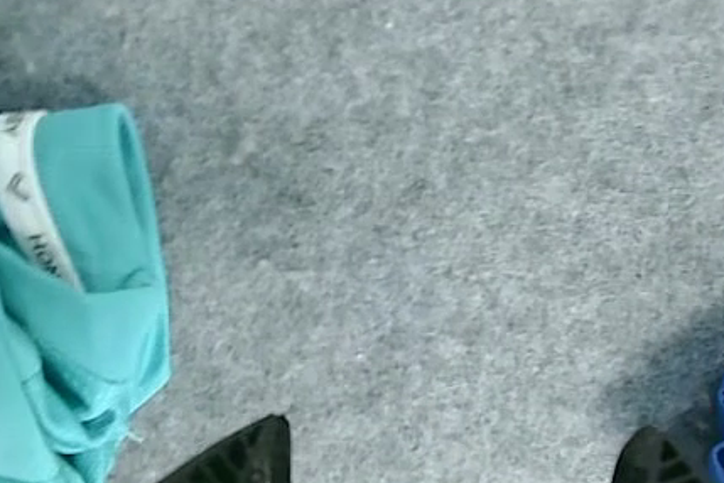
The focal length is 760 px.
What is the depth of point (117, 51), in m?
0.19
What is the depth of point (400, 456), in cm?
20.7
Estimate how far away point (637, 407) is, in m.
0.21
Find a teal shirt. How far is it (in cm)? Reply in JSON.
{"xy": [2, 340], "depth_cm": 15.1}
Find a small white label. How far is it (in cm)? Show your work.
Pixel: (9, 146)
Endpoints: (10, 114), (44, 269)
Span in pixels = sqrt((44 - 10)**2 + (269 - 114)**2) = 159 px
True span ~ 3.4 cm
Depth = focal length * true span / span in pixels = 760 * 3.4 / 159 = 16.3 cm
